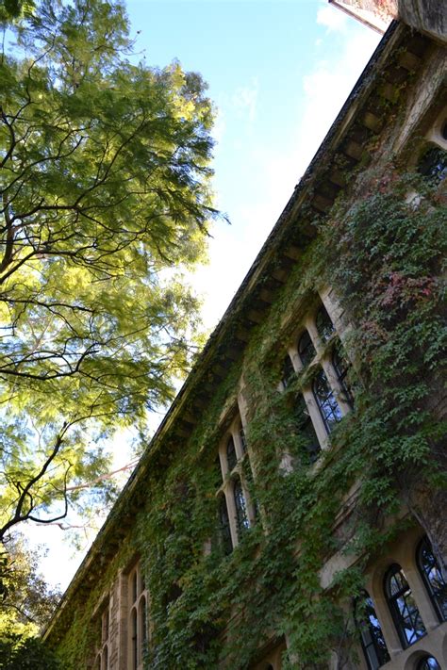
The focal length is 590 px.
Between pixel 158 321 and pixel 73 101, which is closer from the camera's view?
pixel 73 101

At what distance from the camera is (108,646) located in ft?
45.2

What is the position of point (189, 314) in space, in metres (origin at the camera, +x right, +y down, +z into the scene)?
(-0.79, -0.48, 13.45)

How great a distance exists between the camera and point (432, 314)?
6.36 meters

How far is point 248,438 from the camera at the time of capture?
9023mm

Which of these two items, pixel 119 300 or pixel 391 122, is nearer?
pixel 391 122

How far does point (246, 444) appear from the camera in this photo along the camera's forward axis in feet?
32.2

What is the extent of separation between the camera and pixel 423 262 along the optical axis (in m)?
6.76

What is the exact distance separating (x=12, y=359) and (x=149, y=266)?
3145 mm

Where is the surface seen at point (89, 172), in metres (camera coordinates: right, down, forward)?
(-2.17, -2.62, 9.47)

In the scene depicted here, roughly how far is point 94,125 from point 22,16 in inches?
71.6

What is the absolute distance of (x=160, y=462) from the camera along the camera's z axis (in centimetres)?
1286

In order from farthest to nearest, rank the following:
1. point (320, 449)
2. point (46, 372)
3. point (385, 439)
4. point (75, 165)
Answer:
point (46, 372), point (75, 165), point (320, 449), point (385, 439)

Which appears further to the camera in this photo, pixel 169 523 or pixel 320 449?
pixel 169 523

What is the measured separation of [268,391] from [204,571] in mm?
3137

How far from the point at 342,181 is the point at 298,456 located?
443cm

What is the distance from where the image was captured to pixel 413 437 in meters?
5.72

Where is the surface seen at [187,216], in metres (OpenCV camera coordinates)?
(-0.64, -2.10, 10.37)

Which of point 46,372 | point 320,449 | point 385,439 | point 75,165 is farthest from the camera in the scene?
point 46,372

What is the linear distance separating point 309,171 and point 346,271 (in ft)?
8.69

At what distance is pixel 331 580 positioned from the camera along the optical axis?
258 inches

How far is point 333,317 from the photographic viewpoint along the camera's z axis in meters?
8.28

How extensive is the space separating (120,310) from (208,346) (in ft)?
6.03
